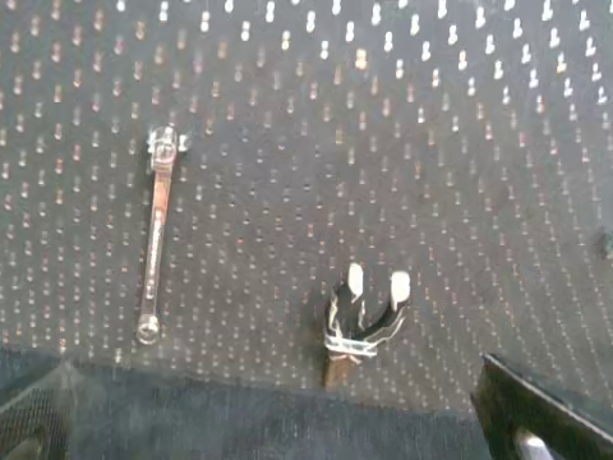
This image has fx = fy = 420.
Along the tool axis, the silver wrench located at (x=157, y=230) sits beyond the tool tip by 0.214 meters.
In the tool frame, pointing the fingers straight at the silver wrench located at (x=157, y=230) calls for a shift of 0.099 meters to the left and 0.070 meters down.
